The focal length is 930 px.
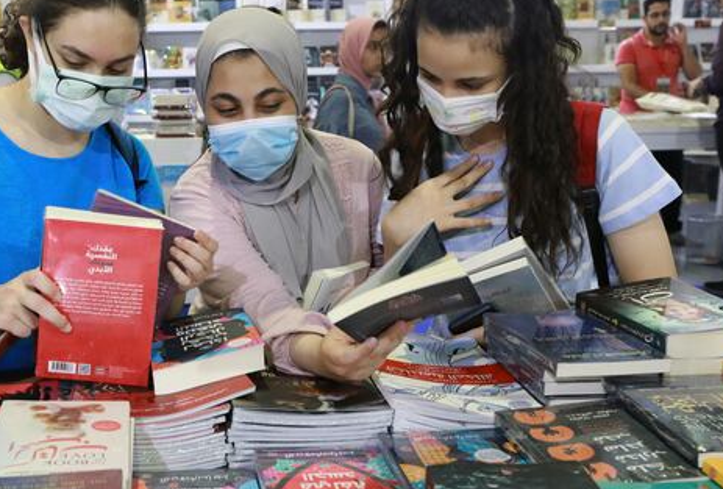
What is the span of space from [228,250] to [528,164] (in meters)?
0.64

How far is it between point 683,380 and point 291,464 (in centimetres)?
67

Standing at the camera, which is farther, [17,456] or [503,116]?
[503,116]

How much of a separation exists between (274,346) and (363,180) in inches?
22.8

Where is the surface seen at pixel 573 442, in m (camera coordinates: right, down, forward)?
(0.30, 0.28, 1.33)

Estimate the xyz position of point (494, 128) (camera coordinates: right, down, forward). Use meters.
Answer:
(0.28, -0.24, 2.01)

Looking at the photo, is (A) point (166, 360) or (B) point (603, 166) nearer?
(A) point (166, 360)

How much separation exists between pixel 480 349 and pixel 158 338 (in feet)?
2.04

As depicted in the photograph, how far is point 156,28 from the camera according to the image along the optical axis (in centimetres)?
855

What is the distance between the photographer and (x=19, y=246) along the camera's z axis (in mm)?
1780

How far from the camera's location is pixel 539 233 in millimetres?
1931

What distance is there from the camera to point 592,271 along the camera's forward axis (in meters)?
2.05

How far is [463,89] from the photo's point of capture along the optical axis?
1.90m

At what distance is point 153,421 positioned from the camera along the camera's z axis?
4.55ft

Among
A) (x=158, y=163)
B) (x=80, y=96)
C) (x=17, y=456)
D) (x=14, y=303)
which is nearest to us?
(x=17, y=456)

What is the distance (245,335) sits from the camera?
1.57 metres

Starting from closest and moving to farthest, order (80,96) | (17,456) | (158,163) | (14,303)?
(17,456)
(14,303)
(80,96)
(158,163)

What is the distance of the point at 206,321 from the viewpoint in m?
1.68

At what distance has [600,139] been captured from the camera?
1.97 m

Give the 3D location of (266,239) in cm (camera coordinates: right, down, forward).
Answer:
(-20, -1, 196)

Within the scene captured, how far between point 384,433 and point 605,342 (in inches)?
16.7

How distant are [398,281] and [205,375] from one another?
356 millimetres

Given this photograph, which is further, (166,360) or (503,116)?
(503,116)
